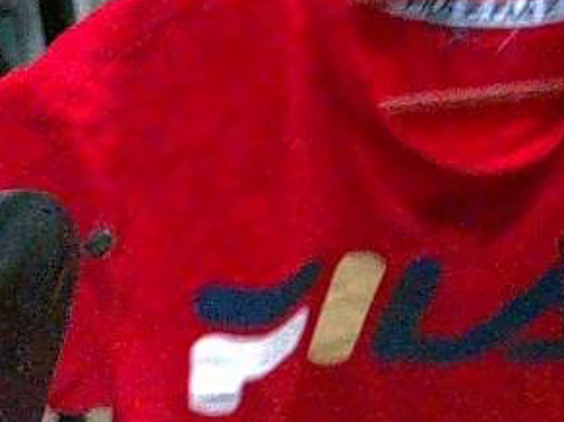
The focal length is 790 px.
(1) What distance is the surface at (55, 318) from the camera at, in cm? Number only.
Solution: 9.2
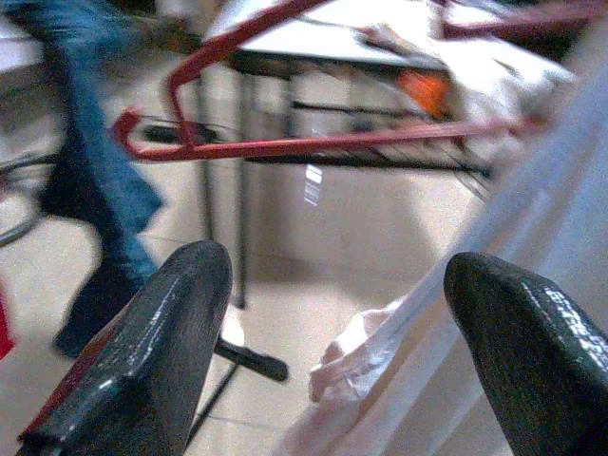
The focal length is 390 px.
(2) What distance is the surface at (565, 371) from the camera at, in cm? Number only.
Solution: 6.0
